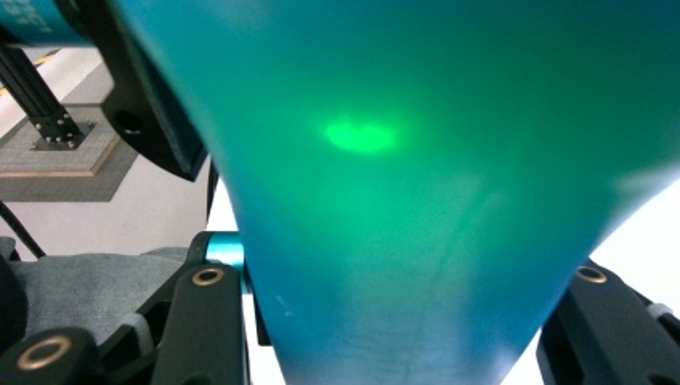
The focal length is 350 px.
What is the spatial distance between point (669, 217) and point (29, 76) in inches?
63.12

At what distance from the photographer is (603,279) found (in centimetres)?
7.1

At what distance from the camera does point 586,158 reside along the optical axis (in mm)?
44

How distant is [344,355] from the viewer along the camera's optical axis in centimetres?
7.4

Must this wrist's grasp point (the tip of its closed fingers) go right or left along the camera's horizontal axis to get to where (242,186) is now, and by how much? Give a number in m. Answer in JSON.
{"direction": "left", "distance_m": 0.024}

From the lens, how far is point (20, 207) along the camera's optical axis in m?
1.11

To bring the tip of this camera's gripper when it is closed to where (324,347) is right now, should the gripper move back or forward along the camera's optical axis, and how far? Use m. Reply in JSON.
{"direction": "back", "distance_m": 0.038}

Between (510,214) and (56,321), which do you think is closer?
(510,214)

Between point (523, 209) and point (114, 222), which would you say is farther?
point (114, 222)

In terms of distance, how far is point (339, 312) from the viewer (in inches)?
2.56

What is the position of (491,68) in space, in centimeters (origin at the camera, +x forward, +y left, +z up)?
(3.9, -1.7, 1.4)

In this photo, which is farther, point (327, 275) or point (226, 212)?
point (226, 212)

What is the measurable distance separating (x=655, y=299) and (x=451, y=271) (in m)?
0.25

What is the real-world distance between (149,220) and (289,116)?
46.48 inches

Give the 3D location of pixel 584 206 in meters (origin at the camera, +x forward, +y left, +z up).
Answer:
(0.048, -0.034, -0.002)

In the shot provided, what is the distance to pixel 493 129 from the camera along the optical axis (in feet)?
0.14

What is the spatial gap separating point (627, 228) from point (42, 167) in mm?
1566

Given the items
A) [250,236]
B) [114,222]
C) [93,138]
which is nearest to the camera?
[250,236]

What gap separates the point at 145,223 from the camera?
3.473 feet

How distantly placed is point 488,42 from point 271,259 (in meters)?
0.05

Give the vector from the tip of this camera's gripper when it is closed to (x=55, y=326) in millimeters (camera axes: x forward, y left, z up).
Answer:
(157, 231, -98)

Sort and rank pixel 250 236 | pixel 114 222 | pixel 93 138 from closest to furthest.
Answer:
pixel 250 236 → pixel 114 222 → pixel 93 138

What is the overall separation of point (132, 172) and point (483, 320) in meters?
1.38

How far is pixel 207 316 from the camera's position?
0.205ft

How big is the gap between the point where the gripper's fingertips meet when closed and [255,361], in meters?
0.13

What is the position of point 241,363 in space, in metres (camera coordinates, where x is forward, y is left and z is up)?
(0.054, 0.015, -0.027)

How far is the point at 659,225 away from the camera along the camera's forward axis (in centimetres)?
25.6
